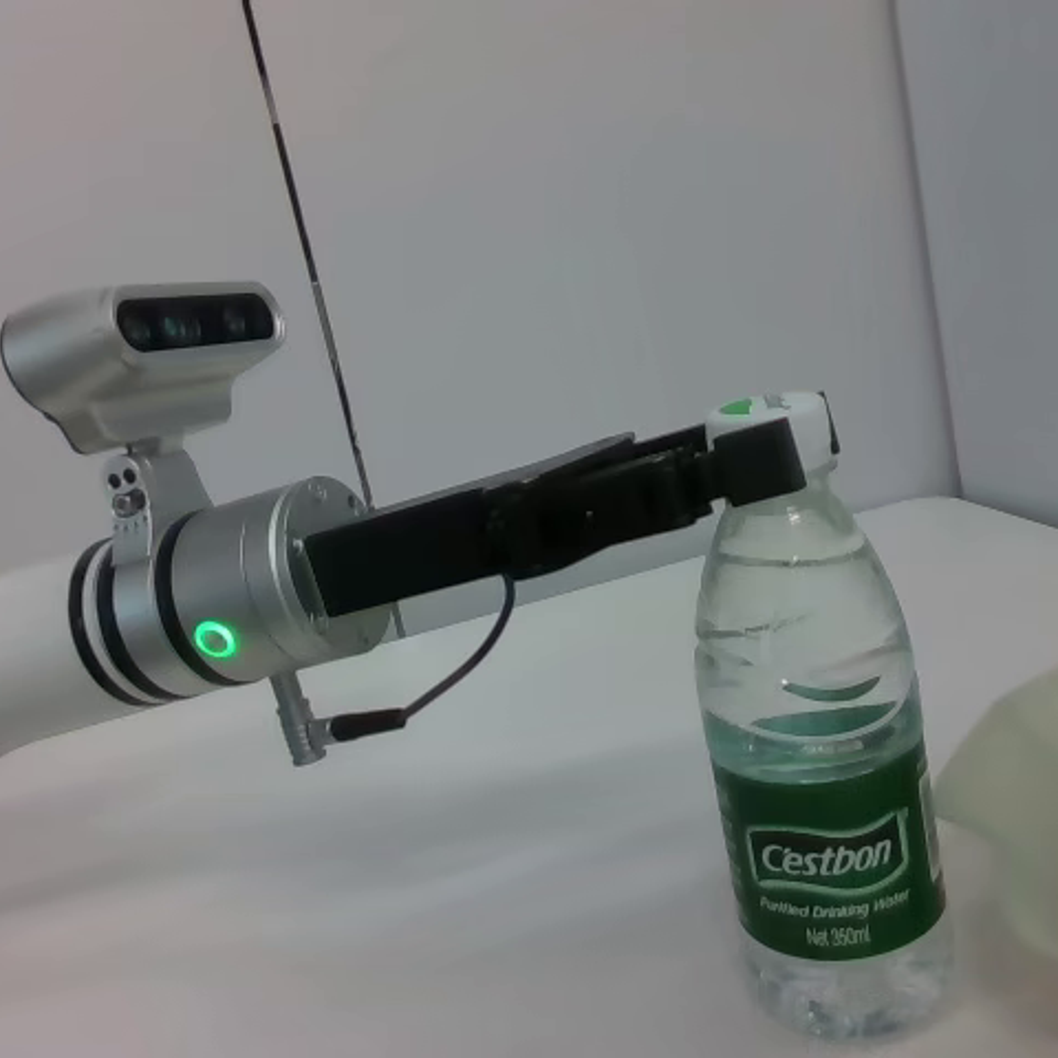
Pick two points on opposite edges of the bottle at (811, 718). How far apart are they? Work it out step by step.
True size: about 5.7 cm
Edges: (706, 737), (918, 699)
Size in the image = sqrt((918 - 706)^2 + (737 - 699)^2) = 215 px
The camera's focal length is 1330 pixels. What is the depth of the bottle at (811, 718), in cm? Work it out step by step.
Depth = focal length * true size / size in the image = 1330 * 5.7 / 215 = 35.3 cm
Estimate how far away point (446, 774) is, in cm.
59.5
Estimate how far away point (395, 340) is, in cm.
78.2
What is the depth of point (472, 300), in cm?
78.8
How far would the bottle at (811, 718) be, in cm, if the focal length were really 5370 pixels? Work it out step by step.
Depth = focal length * true size / size in the image = 5370 * 5.7 / 215 = 142.4 cm
